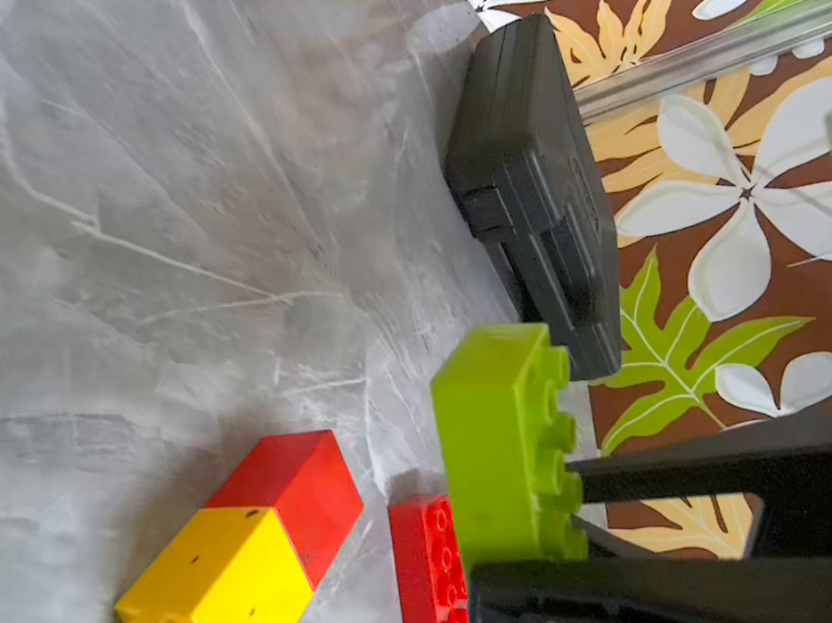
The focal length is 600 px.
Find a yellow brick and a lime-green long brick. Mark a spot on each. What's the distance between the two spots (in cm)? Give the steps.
Yellow brick: at (221, 599), depth ≈ 15.8 cm
Lime-green long brick: at (506, 436), depth ≈ 12.5 cm
Offset in the image plane ≈ 8.0 cm
Depth offset = 15.8 - 12.5 = 3.3 cm
Distance = √(offset in the image plane² + depth offset²) = √(8.0² + 3.3²) = 8.7 cm
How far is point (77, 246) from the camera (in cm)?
17.3
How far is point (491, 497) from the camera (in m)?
0.13
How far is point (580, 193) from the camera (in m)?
0.48
